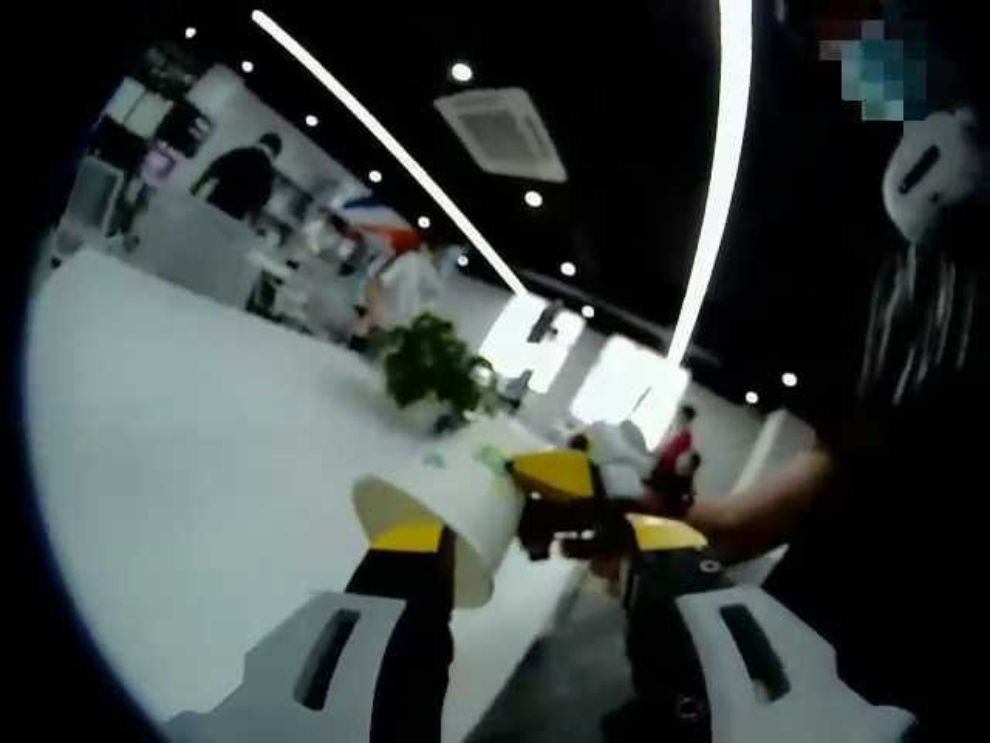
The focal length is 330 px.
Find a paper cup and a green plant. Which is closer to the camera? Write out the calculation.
Paper cup: pixel (458, 486), depth ≈ 12.0 cm
Green plant: pixel (430, 364), depth ≈ 76.7 cm
Compare the depths: 12.0 < 76.7
Closer to the camera: paper cup
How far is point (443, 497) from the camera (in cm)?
11.2
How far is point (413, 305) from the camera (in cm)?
156.2
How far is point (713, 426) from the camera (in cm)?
465.1
